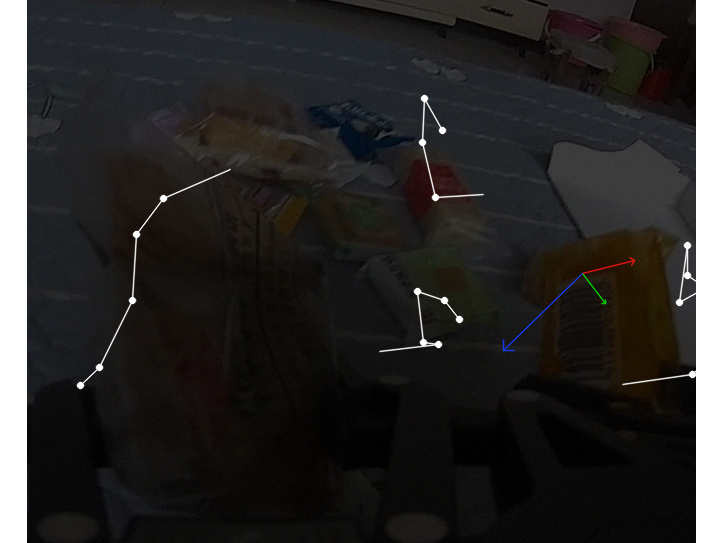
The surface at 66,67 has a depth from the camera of 408mm.
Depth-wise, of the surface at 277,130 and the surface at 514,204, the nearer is the surface at 277,130.
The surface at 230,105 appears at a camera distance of 313mm.
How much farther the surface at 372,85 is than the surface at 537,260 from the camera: 183mm.
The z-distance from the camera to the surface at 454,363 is 282mm.
